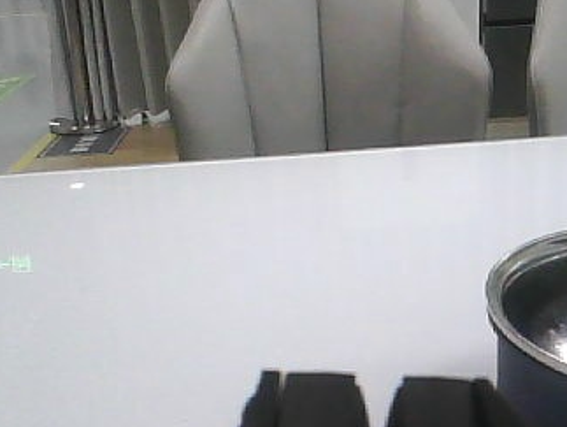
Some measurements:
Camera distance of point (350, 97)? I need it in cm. 134.7 centimetres
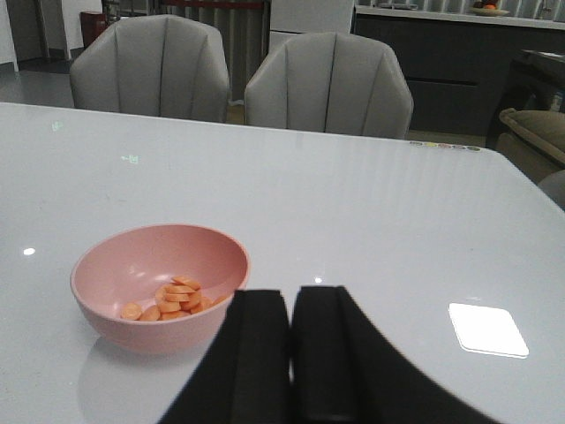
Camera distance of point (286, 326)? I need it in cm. 9.5 centimetres
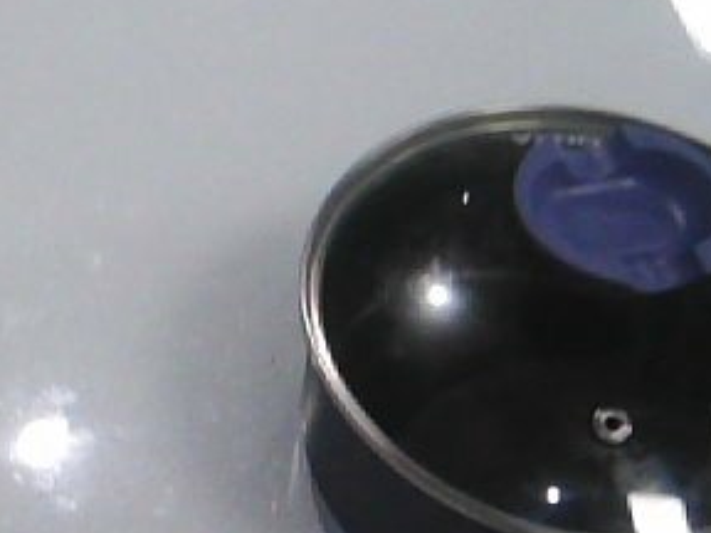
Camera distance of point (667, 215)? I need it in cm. 35.0 centimetres
